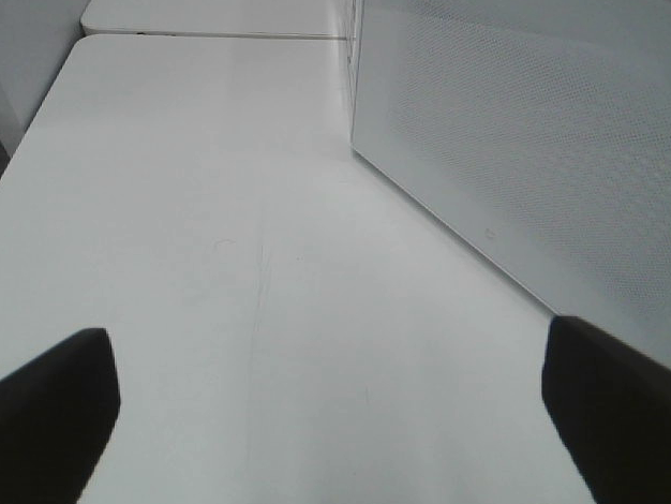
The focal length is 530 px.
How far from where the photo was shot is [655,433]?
8.6 cm

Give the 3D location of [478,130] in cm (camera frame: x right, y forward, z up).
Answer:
(10.7, 39.4, 9.1)

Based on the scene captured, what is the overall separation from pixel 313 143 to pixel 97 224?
0.226 meters

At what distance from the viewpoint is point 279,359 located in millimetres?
395

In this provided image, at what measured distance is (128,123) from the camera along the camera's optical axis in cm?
56.9

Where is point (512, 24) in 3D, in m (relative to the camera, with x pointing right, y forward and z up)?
(0.112, 0.331, 0.144)

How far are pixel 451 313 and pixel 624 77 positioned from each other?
20.8 centimetres

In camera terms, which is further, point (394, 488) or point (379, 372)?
point (379, 372)

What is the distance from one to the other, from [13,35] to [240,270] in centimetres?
34.8

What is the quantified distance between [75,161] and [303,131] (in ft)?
0.759

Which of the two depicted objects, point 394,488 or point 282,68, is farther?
point 282,68

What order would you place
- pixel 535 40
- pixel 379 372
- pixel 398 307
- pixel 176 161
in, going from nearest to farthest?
1. pixel 535 40
2. pixel 379 372
3. pixel 398 307
4. pixel 176 161

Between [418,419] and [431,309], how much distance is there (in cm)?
9.2

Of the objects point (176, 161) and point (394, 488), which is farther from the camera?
point (176, 161)

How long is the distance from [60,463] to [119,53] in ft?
2.181

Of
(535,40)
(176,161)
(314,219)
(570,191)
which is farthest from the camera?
(176,161)

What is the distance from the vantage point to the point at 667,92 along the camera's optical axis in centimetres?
27.7

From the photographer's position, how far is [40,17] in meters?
0.586

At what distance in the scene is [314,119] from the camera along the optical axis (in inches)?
22.94

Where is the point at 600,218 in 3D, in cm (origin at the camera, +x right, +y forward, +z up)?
(17.2, 34.5, 2.2)

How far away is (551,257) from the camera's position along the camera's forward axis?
0.396 meters

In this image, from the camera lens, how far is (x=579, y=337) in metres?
0.108

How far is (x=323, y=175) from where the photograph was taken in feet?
1.722
